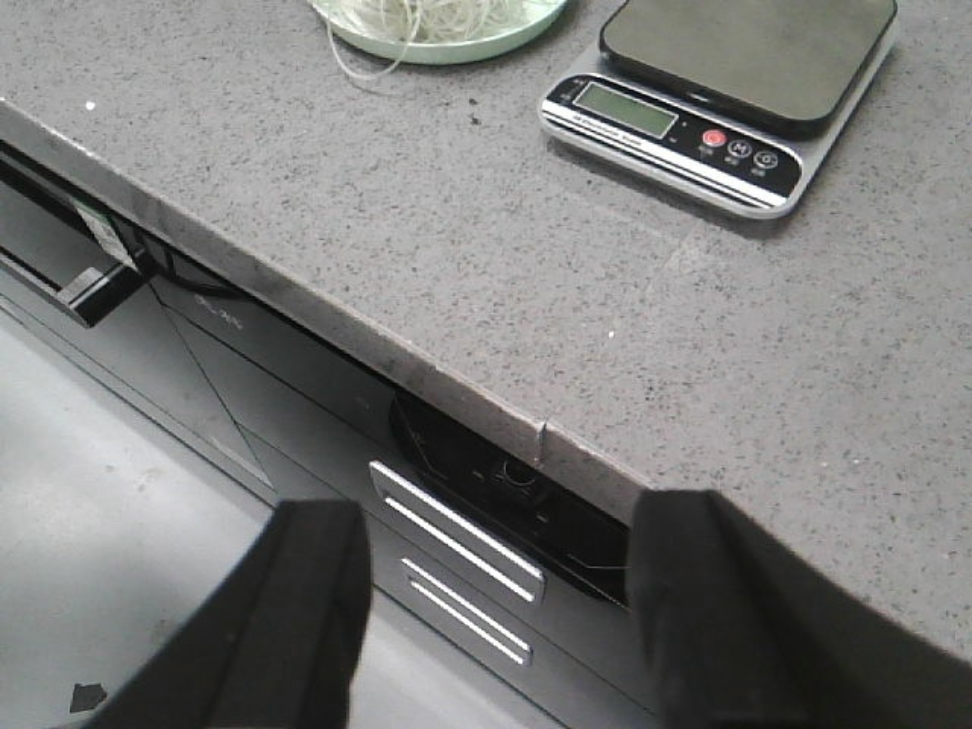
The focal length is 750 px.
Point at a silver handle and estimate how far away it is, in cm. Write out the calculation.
Position in the image: (413, 501)
Opposite edges: (371, 475), (543, 592)
Apparent size = sqrt((543 - 371)**2 + (592 - 475)**2) = 208 px
True size ~ 18.0 cm
Distance = focal length * true size / apparent size = 750 * 18.0 / 208 = 64.9 cm
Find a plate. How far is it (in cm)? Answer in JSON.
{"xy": [504, 41], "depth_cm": 45.3}
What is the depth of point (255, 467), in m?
1.026
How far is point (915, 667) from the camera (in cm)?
7.2
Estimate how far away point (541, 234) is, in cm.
38.9
